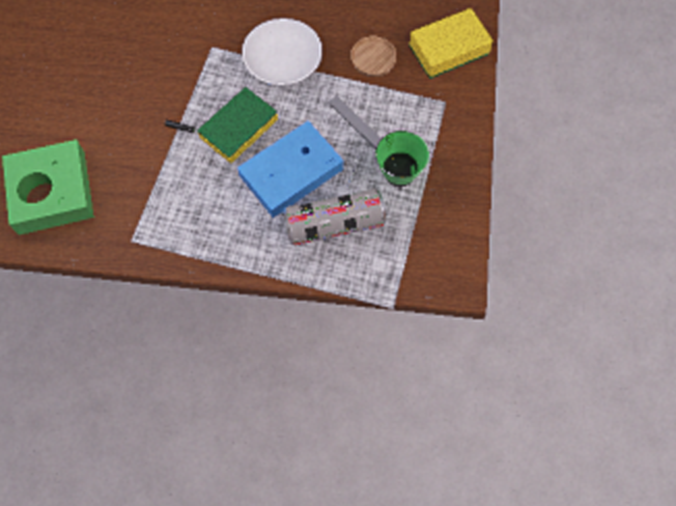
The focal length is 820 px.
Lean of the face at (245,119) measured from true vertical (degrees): 89
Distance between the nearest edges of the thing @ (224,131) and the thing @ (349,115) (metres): 0.079
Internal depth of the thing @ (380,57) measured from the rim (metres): 0.009
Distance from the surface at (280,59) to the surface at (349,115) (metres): 0.145
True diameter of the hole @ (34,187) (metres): 0.047
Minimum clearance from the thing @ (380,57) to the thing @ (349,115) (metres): 0.055
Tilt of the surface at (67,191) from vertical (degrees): 88
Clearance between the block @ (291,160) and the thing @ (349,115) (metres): 0.051
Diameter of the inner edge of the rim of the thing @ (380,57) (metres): 0.066
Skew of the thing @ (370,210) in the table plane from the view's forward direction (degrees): 79
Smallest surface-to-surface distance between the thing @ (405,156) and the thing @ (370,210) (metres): 0.023
